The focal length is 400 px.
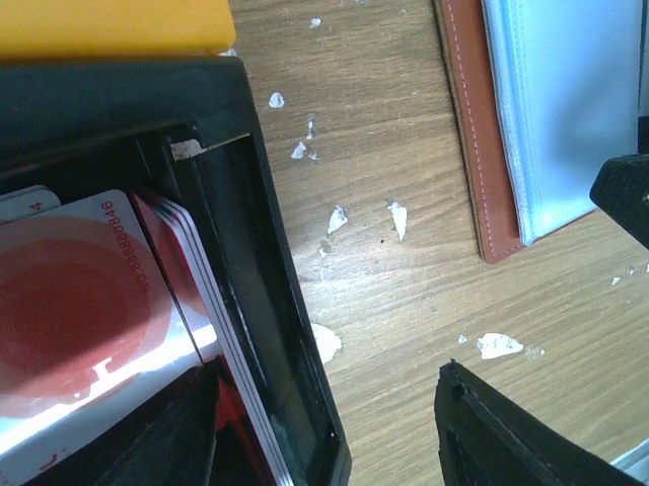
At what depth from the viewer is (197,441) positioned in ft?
0.28

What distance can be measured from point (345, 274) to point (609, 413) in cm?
21.5

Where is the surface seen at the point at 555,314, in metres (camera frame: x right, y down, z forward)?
(0.113, 0.033, 0.192)

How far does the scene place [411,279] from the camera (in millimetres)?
152

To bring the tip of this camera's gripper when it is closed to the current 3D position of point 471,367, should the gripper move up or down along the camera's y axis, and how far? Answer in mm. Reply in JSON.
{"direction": "down", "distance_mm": 20}

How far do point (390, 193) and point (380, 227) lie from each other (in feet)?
0.04

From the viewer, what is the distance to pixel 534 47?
131mm

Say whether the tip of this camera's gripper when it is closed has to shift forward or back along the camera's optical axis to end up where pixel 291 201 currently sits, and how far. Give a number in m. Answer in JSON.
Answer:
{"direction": "forward", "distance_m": 0.031}

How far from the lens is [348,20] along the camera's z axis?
0.382 feet

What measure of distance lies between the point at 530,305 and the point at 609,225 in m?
0.06

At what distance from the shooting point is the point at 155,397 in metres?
0.07

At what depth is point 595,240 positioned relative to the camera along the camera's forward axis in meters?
0.19

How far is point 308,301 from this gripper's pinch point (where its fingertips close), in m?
0.05

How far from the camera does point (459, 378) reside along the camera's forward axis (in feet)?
0.27

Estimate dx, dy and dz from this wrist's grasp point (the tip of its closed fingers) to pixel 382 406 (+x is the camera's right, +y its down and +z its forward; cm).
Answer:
(2.4, 3.3, 7.1)

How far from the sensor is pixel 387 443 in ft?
0.57

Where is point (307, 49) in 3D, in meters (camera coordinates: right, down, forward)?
(-0.004, -0.057, 0.114)

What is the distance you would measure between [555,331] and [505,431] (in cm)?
16.1

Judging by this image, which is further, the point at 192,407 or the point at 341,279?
the point at 341,279

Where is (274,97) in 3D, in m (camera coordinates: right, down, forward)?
(-0.014, -0.043, 0.115)

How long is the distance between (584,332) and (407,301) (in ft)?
0.39

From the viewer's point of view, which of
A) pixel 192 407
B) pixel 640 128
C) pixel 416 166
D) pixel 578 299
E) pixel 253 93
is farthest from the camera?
pixel 578 299

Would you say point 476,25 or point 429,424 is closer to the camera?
point 476,25

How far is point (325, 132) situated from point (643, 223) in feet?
0.34

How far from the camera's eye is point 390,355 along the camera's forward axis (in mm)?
160

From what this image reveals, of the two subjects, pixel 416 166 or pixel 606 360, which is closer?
pixel 416 166

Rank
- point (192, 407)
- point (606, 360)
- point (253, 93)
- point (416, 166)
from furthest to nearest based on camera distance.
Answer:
point (606, 360)
point (416, 166)
point (253, 93)
point (192, 407)
